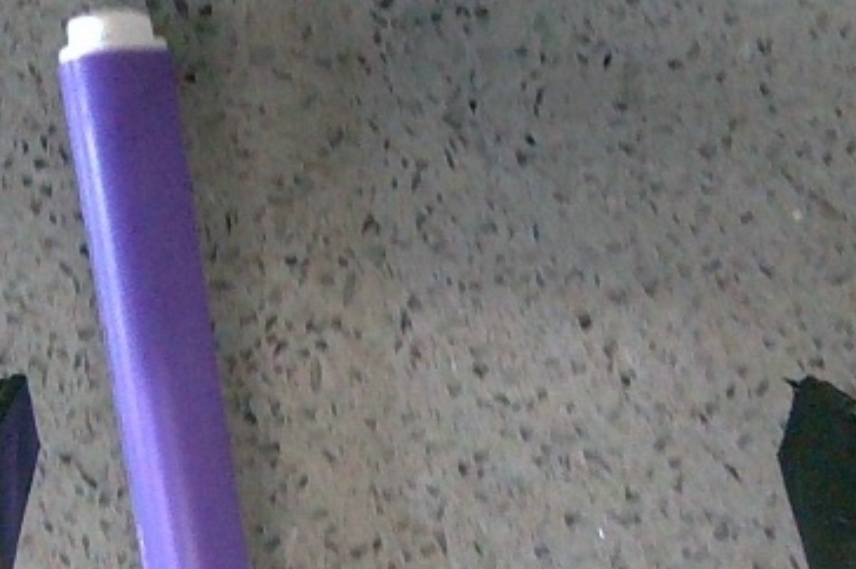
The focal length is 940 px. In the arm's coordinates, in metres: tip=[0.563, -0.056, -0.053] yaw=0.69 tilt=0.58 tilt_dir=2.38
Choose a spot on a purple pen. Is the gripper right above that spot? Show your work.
Purple pen: pixel (165, 417)
Going straight down, the gripper lands at: (389, 375)
Offset right in the image: about -0.031 m
Offset up in the image: about -0.006 m
Image right, in the arm's axes = (cos(yaw), sin(yaw)) = (cos(0.69), sin(0.69)) = (0.771, 0.637)
Image up, in the arm's axes = (-sin(yaw), cos(yaw)) = (-0.637, 0.771)
Move = offset right * image right + offset up * image up = -0.031 * (0.771, 0.637) + (-0.006) * (-0.637, 0.771) = (-0.020, -0.024) m
Goal = tip + move = (0.563, -0.056) + (-0.020, -0.024) = (0.543, -0.080) m
Length of the move = sqrt((-0.020)^2 + (-0.024)^2) = 0.031 m
Lined up (within 0.02 m)? 0.031 >= 0.02, so no
